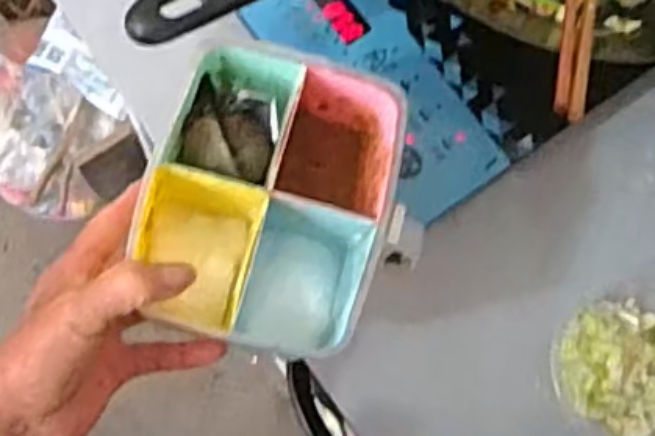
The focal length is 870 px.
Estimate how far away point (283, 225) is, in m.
0.408
